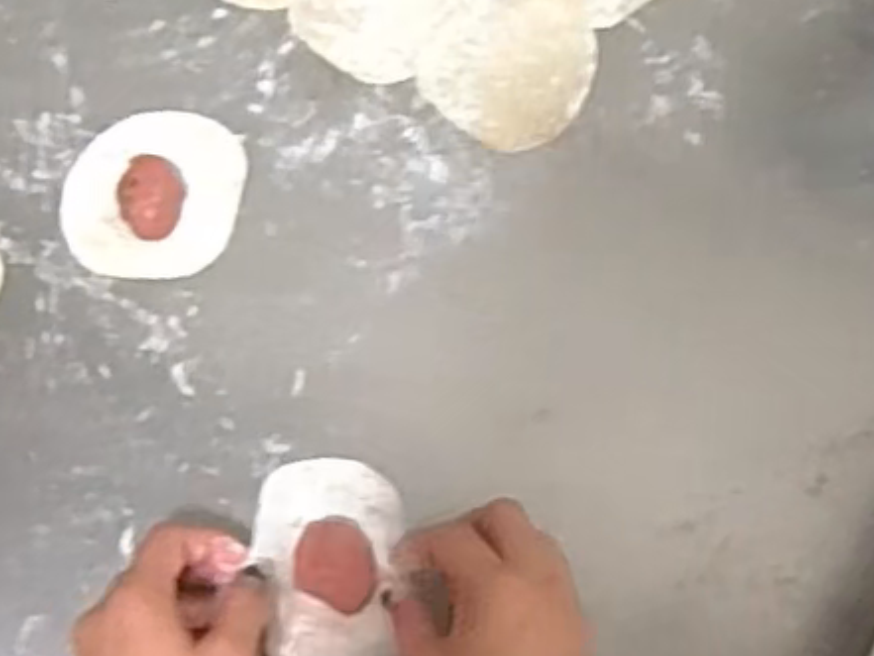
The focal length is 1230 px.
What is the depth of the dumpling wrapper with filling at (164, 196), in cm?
57.6
